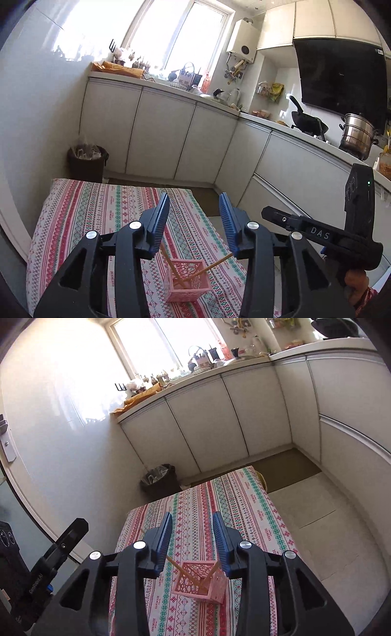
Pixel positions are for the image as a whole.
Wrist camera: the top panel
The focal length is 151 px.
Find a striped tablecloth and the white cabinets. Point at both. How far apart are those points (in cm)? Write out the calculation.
Striped tablecloth: pixel (97, 208), depth ~ 39.1 cm
White cabinets: pixel (159, 137), depth ~ 104.7 cm
Difference in the image plane ~ 32.1 cm
Depth difference = 104.7 - 39.1 = 65.6 cm
Straight-line distance = sqrt(difference in the image plane**2 + depth difference**2) = sqrt(32.1**2 + 65.6**2) = 73.0 cm
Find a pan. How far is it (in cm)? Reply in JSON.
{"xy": [308, 122], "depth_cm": 79.2}
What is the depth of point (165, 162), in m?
1.147
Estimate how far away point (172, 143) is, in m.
1.102
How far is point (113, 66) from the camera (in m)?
0.877
